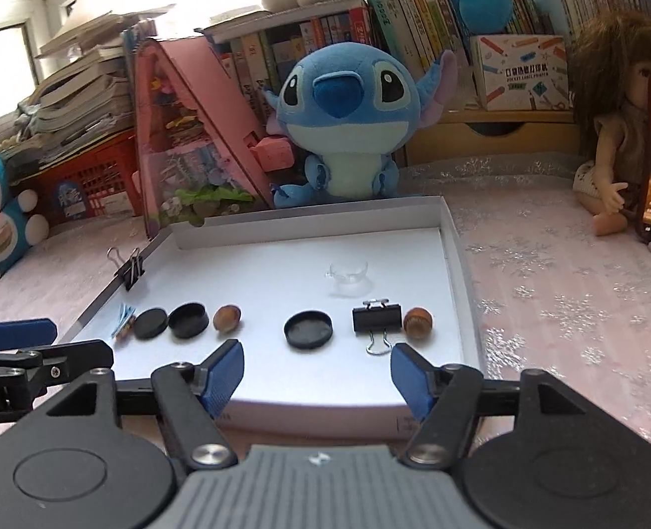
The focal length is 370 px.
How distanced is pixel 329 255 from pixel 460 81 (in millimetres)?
299

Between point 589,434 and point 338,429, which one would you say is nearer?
point 589,434

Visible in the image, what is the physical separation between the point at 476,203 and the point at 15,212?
732 millimetres

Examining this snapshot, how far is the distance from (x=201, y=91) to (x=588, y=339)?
1.358ft

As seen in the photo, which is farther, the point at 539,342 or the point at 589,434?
the point at 539,342

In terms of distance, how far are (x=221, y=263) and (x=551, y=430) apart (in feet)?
1.119

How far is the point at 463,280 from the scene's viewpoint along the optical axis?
236 millimetres

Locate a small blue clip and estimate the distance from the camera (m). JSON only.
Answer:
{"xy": [124, 320], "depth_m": 0.281}

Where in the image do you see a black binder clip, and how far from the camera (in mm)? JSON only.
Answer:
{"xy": [376, 320], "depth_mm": 243}

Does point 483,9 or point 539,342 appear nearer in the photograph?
point 539,342

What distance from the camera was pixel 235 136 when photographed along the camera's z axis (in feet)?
1.261

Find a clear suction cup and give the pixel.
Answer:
(348, 273)

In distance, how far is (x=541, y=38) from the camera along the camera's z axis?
1.076ft

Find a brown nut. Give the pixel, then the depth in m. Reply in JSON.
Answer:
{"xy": [227, 318], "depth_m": 0.266}

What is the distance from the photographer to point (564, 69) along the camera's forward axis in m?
0.339

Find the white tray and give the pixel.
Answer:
(453, 260)

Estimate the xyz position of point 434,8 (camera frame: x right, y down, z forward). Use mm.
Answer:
(143, -332, 385)

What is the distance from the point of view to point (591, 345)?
0.193 meters

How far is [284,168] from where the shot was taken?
0.403 meters

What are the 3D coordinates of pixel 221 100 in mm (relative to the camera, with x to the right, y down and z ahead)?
(-117, -184, 379)

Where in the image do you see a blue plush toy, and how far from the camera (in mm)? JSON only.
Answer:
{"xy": [343, 115], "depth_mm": 321}

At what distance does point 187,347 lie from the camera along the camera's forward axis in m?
0.263

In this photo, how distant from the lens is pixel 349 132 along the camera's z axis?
1.085 ft
